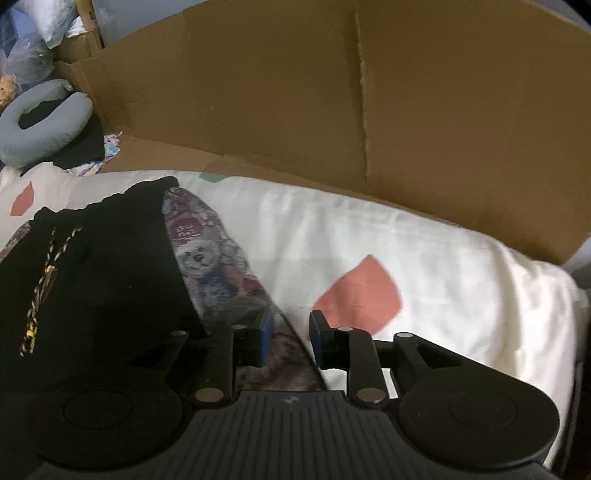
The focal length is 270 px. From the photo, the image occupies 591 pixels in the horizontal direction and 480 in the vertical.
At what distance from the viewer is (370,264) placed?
217 mm

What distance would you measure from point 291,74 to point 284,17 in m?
0.06

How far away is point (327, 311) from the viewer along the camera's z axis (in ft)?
0.66

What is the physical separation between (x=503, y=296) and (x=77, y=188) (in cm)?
59.6

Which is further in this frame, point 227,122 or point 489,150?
point 227,122

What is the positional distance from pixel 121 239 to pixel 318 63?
24.3cm

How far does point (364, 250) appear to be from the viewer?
0.741 ft

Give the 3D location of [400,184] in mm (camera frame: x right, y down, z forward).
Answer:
(107, -66, 254)

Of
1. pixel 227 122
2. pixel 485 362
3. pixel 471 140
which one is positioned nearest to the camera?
pixel 485 362

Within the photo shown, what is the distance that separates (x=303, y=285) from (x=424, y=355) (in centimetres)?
14.2

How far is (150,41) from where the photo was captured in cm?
27.1

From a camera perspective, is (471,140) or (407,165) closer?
(471,140)

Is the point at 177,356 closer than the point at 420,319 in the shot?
Yes

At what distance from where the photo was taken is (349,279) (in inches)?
8.37

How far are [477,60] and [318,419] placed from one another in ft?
0.72

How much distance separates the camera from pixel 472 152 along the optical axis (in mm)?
181

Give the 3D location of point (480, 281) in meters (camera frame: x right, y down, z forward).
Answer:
(0.149, 0.023, 0.182)

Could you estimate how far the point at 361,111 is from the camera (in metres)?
0.22

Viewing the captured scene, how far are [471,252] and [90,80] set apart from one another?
0.76m

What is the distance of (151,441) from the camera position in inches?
1.62

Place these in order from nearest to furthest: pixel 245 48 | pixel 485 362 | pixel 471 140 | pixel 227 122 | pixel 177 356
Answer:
pixel 177 356 < pixel 485 362 < pixel 471 140 < pixel 245 48 < pixel 227 122

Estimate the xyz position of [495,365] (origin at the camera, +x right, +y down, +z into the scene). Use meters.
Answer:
(0.142, 0.080, 0.142)

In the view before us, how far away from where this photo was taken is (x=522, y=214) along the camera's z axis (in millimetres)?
185
